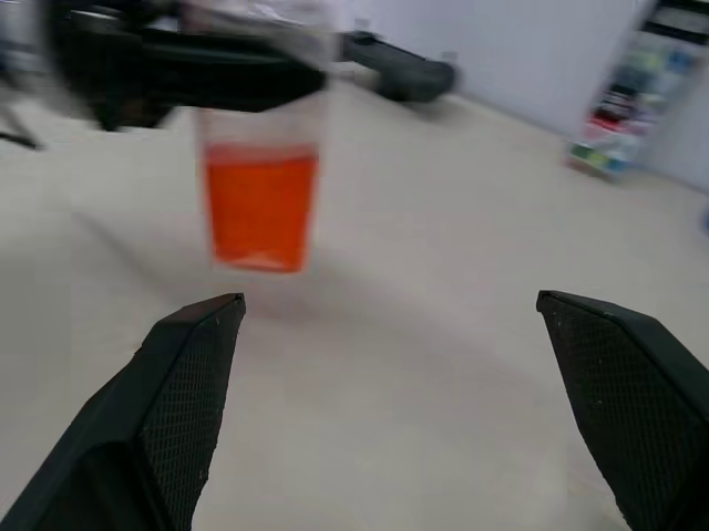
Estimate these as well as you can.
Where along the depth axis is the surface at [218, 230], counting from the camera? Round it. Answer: It's 21 cm away.
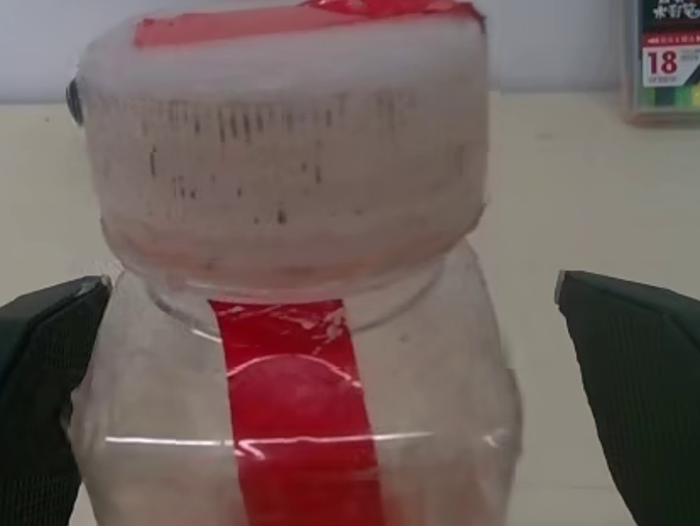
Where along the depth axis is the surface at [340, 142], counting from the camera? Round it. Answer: It's 6 cm away.
